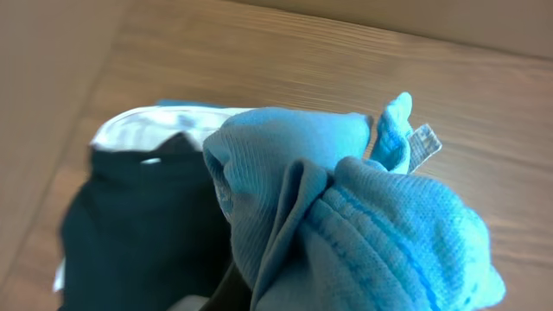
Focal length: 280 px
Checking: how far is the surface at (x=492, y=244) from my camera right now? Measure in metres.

Around 0.380 m

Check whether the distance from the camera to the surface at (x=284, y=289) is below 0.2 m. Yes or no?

Yes

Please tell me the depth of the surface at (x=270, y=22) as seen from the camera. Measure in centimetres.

Around 50.1 cm

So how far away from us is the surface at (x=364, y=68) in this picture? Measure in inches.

Around 18.1 in

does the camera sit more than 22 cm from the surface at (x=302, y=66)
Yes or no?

Yes

